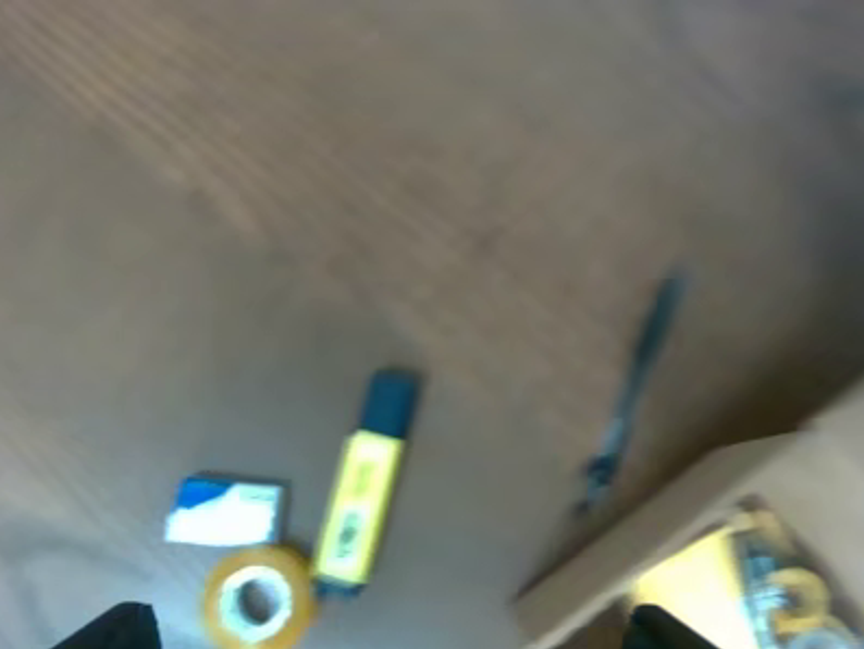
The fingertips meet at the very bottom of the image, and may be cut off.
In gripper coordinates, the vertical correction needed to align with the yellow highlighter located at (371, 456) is 11.5 cm down.
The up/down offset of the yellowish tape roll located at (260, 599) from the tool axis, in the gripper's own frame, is 18.1 cm down.
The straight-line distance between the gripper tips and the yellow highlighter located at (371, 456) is 26.5 cm.
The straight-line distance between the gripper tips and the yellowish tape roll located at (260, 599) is 28.1 cm.
